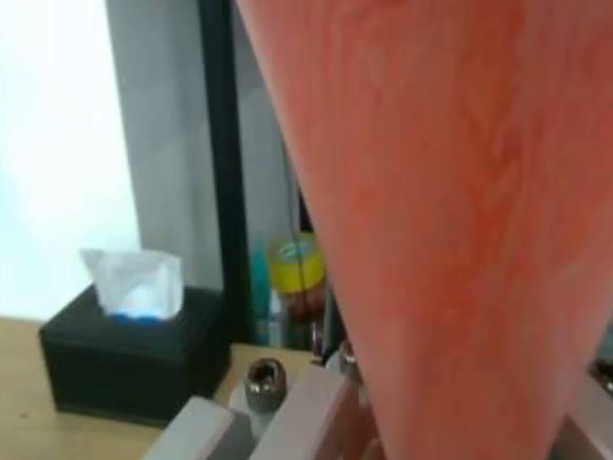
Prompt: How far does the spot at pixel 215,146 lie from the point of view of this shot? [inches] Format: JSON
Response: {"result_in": 31.2}

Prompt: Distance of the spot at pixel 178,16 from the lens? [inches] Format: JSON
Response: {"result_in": 31.0}

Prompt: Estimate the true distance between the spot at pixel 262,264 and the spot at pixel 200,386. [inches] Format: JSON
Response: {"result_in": 16.1}

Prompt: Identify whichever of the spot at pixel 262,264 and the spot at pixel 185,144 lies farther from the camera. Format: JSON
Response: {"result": "spot at pixel 262,264"}

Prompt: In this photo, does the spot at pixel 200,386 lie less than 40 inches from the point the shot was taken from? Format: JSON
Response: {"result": true}

